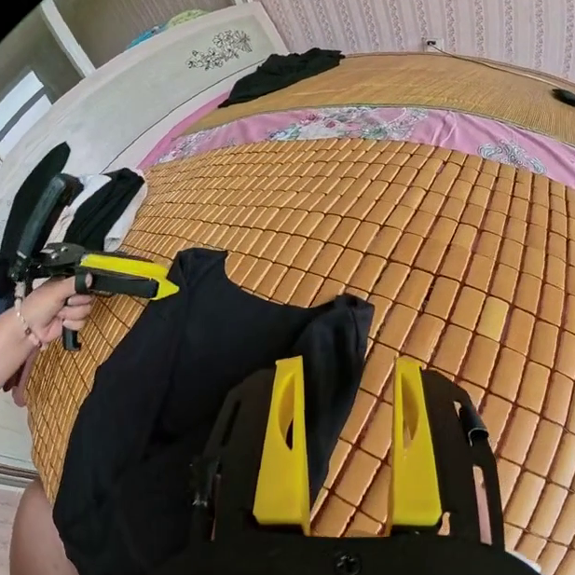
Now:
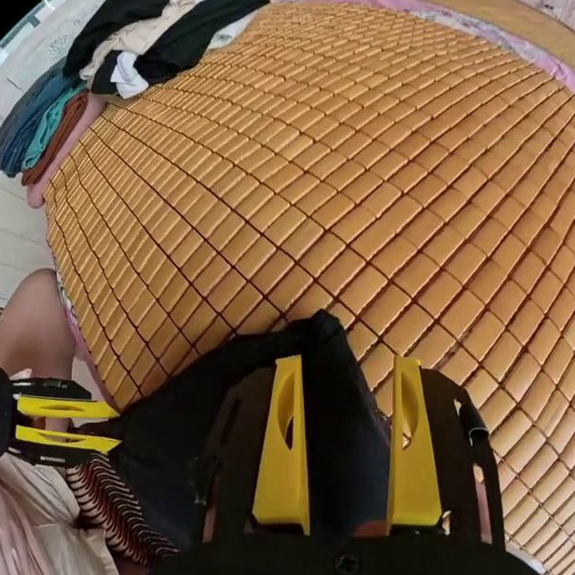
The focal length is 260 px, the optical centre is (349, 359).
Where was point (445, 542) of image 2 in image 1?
on the gripper
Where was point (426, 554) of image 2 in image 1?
on the gripper
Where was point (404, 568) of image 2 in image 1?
on the gripper
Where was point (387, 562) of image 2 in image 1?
on the gripper
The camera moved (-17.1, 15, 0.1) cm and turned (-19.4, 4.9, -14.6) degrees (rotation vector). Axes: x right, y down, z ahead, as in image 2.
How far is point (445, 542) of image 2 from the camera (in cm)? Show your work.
Same point in image 1: it moves with the camera, so can't triangulate
Estimated depth ≈ 4.7 cm
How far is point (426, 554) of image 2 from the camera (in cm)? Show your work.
Same point in image 1: it moves with the camera, so can't triangulate
Estimated depth ≈ 4.5 cm
